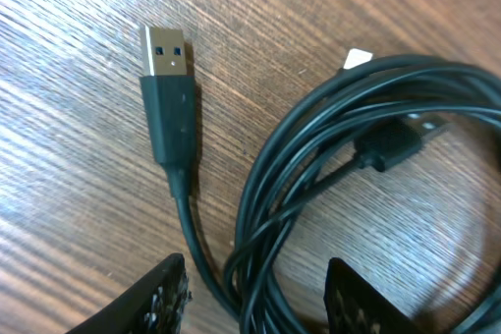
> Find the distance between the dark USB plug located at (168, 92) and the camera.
8.9 cm or so.
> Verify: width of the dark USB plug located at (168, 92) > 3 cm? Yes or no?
no
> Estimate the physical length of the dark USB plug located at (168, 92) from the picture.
4.9 cm or so.
